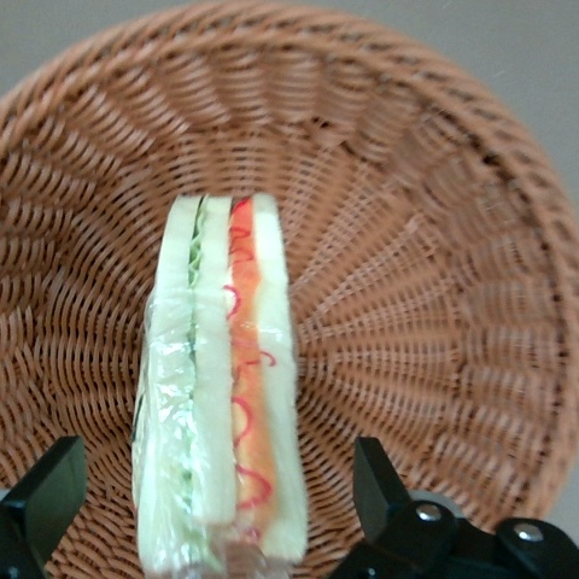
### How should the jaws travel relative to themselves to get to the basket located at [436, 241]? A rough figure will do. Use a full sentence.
Getting the fingertips onto the basket requires moving 10 centimeters right, 7 centimeters up and 8 centimeters forward.

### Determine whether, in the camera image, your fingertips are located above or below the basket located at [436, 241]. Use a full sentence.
In the camera image, the fingertips are below the basket located at [436, 241].

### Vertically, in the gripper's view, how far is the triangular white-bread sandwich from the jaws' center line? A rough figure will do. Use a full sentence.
Viewed through the wrist-mounted camera, the triangular white-bread sandwich is displaced vertically from the gripper's boresight by 2 centimeters up.

